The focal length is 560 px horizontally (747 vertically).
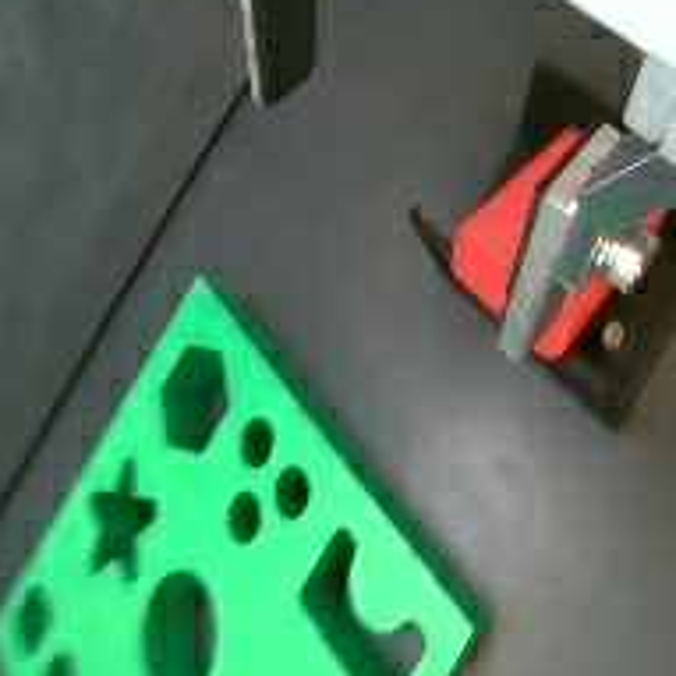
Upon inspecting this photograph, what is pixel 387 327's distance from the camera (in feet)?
1.172

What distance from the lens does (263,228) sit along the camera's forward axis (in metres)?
0.413

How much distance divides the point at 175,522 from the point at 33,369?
7.60 inches

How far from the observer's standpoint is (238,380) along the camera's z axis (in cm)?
33.6

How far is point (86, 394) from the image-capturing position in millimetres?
454

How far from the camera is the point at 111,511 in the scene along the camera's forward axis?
36.7cm

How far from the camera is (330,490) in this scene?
30.0 cm

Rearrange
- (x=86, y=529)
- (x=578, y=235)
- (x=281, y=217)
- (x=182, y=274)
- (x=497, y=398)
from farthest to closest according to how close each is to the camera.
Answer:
(x=182, y=274)
(x=281, y=217)
(x=86, y=529)
(x=497, y=398)
(x=578, y=235)

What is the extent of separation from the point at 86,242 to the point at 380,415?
0.842 ft

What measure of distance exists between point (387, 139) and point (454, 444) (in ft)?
0.538

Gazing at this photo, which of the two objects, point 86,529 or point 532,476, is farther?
point 86,529

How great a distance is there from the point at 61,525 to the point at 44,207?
0.588ft

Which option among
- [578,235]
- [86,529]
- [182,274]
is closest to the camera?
[578,235]

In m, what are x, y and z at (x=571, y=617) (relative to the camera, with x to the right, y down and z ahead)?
(0.120, 0.108, 0.286)

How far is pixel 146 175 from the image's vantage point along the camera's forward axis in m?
0.435

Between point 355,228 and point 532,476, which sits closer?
point 532,476

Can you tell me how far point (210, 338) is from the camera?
351 millimetres

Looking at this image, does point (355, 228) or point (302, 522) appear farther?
point (355, 228)

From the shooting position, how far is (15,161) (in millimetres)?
411

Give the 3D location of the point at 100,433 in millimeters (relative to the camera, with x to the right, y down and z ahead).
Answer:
(-185, 56, 440)

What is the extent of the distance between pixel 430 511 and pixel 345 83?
0.238 m

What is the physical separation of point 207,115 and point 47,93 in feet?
0.375

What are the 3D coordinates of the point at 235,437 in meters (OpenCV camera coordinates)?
(-0.060, 0.043, 0.330)
